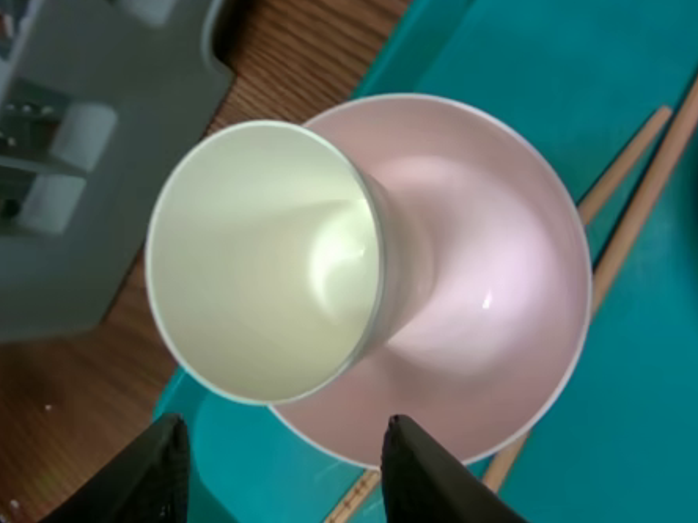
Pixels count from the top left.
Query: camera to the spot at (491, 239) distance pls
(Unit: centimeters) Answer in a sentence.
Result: From the lens, the spot at (491, 239) is about 19.2cm away.
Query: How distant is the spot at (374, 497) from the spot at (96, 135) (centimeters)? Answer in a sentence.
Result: Taking depth into account, the spot at (96, 135) and the spot at (374, 497) are 19.0cm apart.
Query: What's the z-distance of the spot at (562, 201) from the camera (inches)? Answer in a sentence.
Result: Looking through the camera, the spot at (562, 201) is about 5.8in away.
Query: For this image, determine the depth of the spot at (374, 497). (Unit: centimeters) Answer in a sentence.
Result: The spot at (374, 497) appears at a camera distance of 22.2cm.
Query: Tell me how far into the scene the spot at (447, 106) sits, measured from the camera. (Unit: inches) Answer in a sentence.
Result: The estimated depth of the spot at (447, 106) from the camera is 6.2in.
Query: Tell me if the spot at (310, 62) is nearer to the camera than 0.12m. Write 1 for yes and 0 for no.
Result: 0
